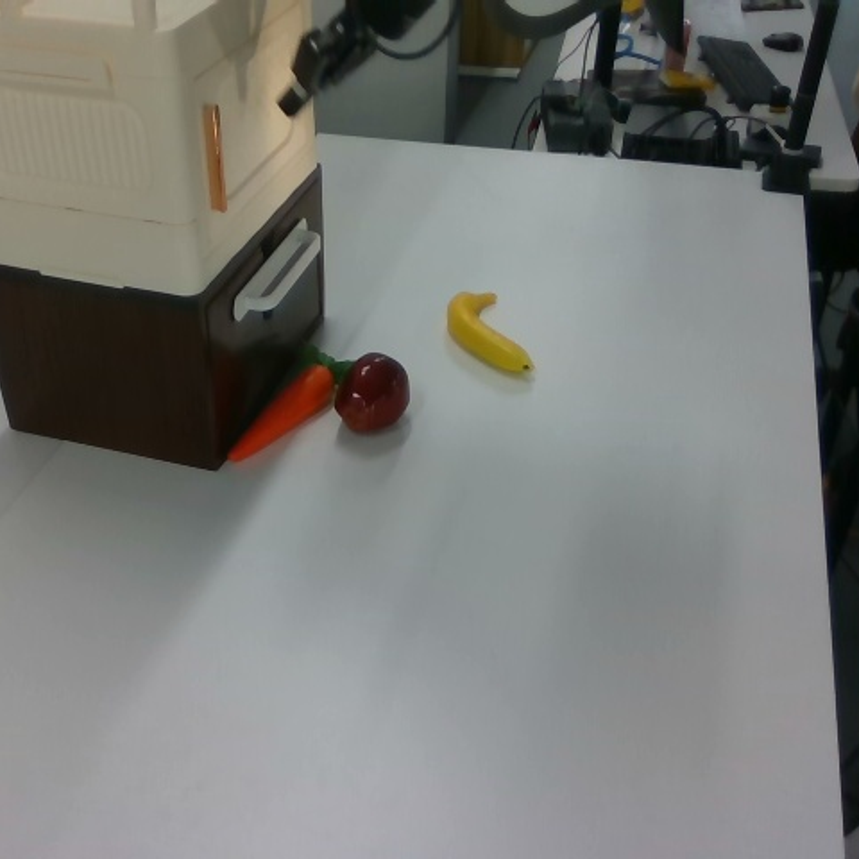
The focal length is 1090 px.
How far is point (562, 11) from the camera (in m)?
0.825
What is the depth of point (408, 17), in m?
0.968
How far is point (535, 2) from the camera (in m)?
0.822
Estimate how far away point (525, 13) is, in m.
0.831
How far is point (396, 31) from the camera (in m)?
0.977
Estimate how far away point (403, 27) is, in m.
0.976
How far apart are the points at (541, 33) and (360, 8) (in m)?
0.189
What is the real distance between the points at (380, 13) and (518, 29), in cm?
15.8
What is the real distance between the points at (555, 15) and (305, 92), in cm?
29.0
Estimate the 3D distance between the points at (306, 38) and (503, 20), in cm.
19.7
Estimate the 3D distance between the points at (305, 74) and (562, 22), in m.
0.270
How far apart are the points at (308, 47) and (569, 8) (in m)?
0.250
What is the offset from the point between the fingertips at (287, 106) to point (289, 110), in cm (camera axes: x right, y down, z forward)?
0.2, 0.7, -1.3
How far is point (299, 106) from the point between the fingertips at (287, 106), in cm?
1.9
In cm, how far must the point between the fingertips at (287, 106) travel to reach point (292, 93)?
2.5
